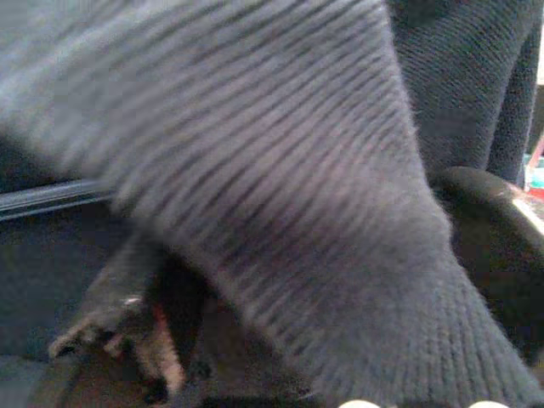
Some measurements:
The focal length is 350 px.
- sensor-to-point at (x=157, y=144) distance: 6.2 cm
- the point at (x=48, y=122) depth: 6.3 cm
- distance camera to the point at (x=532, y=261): 6.2 cm
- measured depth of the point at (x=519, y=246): 6.1 cm
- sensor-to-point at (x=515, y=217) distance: 6.1 cm
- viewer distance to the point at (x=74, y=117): 6.4 cm
